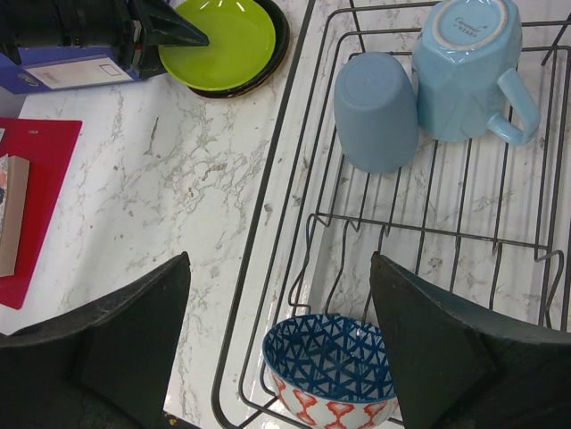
Would turning the camera to the left make the plain light blue cup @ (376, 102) drift toward the edge of the frame? yes
Would pushing the plain light blue cup toward the gripper mean moving it rightward in the camera's view? no
